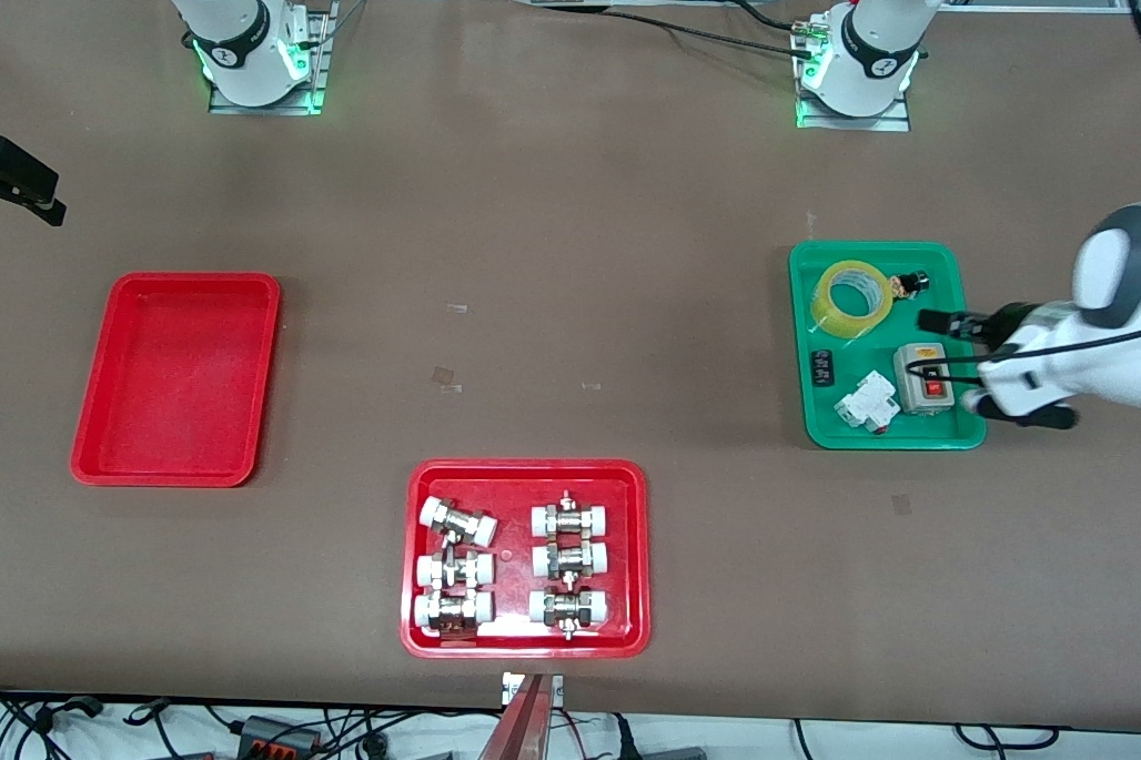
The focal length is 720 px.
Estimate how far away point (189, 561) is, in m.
1.02
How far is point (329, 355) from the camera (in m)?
1.12
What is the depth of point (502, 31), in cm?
131.2
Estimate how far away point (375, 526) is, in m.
1.04
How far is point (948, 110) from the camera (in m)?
1.26
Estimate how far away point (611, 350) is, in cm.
112.2
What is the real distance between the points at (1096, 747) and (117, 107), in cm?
178.8
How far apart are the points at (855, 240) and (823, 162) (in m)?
0.16
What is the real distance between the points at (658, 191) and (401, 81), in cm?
50.0
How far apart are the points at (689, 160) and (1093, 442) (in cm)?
75.1
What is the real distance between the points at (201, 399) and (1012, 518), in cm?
120.5
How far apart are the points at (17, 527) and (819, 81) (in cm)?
143.6
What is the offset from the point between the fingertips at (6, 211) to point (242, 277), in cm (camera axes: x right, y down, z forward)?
0.8, 0.5, 48.3
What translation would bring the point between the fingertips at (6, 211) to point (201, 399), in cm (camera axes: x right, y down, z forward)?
-3.8, 19.4, 44.4
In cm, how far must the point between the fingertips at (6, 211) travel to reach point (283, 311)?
49.8
